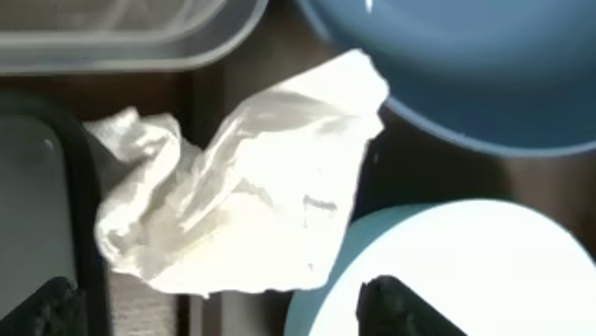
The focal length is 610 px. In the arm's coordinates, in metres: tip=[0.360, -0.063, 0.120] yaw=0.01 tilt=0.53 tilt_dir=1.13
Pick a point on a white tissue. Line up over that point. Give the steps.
White tissue: pixel (223, 219)
Where the gripper would land: (152, 227)
Offset right in the image ≈ 0.016 m
Offset up in the image ≈ 0.004 m
Image right, in the arm's axes = (cos(yaw), sin(yaw)) = (cos(0.01), sin(0.01)) = (1.000, 0.010)
Image up, in the arm's axes = (-sin(yaw), cos(yaw)) = (-0.010, 1.000)
Move = offset right × image right + offset up × image up = 0.016 × (1.000, 0.010) + 0.004 × (-0.010, 1.000) = (0.016, 0.004) m
Target = tip + move = (0.360, -0.063) + (0.016, 0.004) = (0.376, -0.059) m
Distance to move = √(0.016² + 0.004²) = 0.016 m
Lined up to begin with (within 0.02 m)? 0.016 < 0.02, so yes
